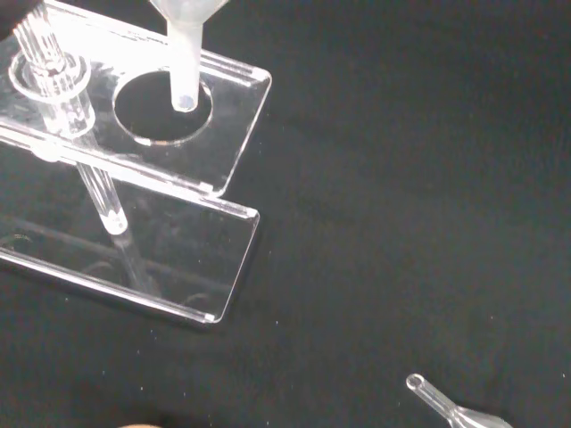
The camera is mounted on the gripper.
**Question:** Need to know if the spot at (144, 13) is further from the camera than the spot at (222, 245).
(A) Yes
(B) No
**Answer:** (A)

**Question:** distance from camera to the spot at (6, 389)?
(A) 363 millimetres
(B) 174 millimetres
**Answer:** (A)

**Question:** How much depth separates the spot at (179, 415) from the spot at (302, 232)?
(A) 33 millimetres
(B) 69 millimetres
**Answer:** (B)

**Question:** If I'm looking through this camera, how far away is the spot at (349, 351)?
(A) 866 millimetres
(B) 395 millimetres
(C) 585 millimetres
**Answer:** (B)

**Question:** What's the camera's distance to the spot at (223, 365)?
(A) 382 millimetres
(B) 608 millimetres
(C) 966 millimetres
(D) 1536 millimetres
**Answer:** (A)

